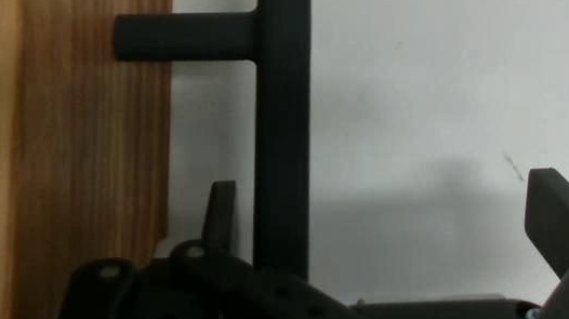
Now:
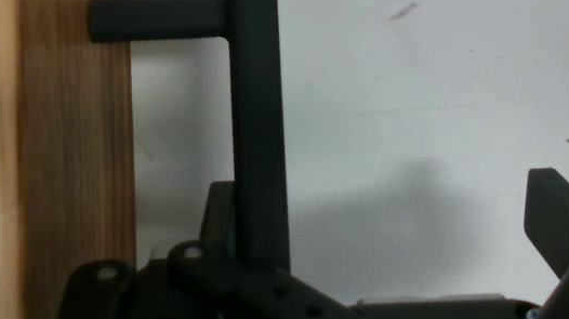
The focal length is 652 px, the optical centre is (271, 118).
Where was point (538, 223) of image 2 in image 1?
on the gripper
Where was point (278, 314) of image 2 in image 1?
on the gripper
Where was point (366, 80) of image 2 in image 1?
out of view
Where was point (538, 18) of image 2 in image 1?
out of view
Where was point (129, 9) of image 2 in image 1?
moved
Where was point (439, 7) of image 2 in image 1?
out of view
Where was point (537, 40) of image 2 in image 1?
out of view
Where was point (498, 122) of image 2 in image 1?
out of view
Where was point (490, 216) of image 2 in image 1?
out of view
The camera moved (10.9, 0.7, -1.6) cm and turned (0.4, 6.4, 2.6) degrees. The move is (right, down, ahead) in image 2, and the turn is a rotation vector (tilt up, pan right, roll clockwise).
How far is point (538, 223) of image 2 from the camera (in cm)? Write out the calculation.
Same point in image 1: it moves with the camera, so can't triangulate
Estimated depth ≈ 17.9 cm
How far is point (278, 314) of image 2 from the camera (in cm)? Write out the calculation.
Same point in image 1: it moves with the camera, so can't triangulate
Estimated depth ≈ 11.0 cm
